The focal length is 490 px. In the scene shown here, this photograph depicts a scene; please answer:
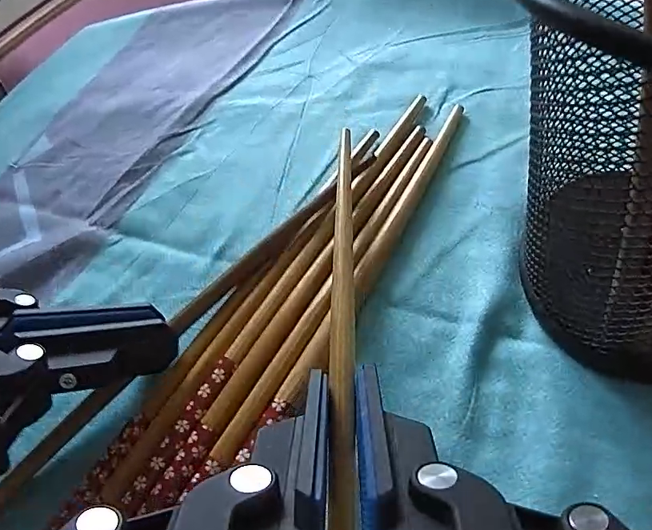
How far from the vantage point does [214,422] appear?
136mm

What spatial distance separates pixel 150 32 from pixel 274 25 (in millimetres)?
137

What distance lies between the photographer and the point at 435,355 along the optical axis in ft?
0.45

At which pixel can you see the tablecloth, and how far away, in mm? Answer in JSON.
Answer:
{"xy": [495, 391], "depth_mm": 125}

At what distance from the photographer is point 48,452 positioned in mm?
142

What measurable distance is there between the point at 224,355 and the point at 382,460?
7.8 centimetres

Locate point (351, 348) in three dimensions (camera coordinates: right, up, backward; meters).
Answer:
(0.007, -0.022, -0.127)

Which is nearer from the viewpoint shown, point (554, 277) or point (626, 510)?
point (626, 510)

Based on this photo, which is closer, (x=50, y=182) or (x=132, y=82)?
(x=50, y=182)

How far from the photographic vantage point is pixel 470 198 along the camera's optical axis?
17.1cm

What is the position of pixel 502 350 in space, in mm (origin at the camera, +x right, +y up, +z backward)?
(50, -24, -133)

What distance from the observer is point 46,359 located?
0.12m

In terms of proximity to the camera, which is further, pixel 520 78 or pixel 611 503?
pixel 520 78

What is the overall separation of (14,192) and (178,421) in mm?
230

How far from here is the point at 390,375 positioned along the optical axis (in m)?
0.14

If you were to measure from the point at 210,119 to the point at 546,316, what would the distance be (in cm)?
19.5

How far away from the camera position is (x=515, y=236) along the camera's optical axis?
0.511 feet

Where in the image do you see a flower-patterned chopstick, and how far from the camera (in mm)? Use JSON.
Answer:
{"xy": [343, 287], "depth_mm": 139}

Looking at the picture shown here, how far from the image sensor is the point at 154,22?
14.74 inches
